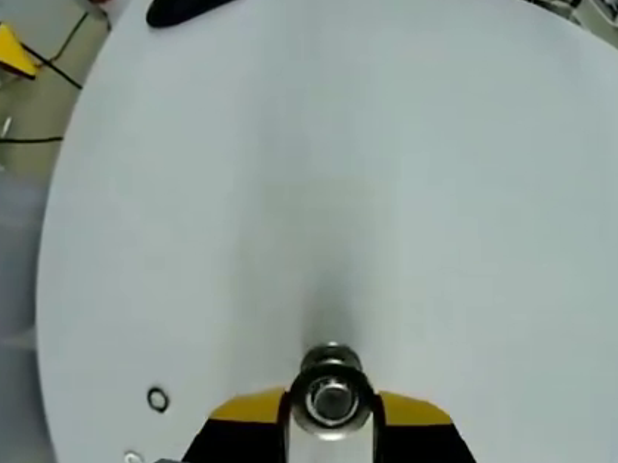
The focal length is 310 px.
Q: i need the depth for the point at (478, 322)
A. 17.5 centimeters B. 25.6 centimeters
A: A. 17.5 centimeters
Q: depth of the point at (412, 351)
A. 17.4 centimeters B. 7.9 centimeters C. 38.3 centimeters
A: A. 17.4 centimeters
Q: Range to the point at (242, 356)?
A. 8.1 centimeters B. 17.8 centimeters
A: B. 17.8 centimeters
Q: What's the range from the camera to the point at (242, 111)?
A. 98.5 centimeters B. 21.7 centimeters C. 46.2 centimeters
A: B. 21.7 centimeters
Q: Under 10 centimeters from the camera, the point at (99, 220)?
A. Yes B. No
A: B. No
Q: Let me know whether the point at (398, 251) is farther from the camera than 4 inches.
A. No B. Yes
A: B. Yes
